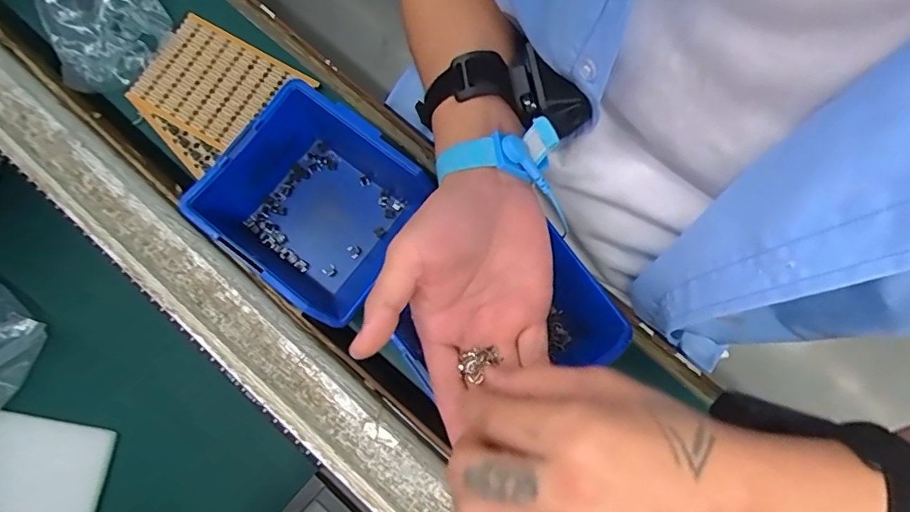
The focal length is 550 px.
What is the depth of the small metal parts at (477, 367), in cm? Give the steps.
Endpoints: (457, 361), (501, 361)
Physical size ≈ 2.5 cm
Size in pixels = 501 - 457 = 44 px
Depth = focal length · physical size / size in pixels = 550 · 2.5 / 44 = 31.2 cm
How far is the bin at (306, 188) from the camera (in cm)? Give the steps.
Endpoints: (221, 154), (376, 278)
Physical size ≈ 14.2 cm
Size in pixels = √((376 - 221)² + (278 - 154)²) = 198 px
Depth = focal length · physical size / size in pixels = 550 · 14.2 / 198 = 39.4 cm
